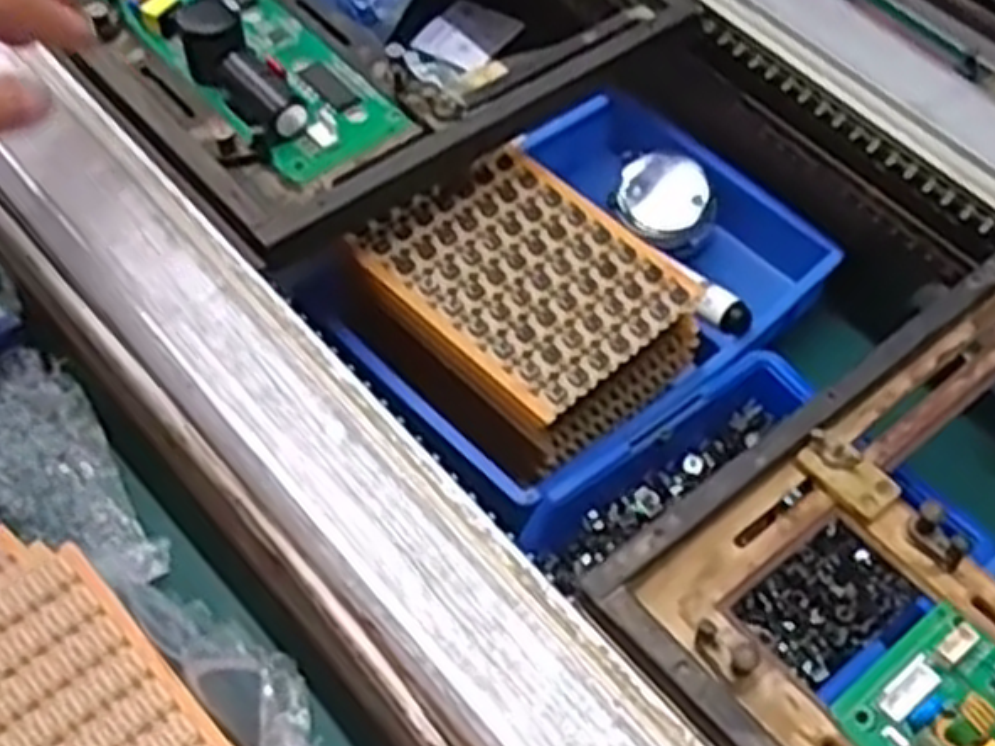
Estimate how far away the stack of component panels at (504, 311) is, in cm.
47.5
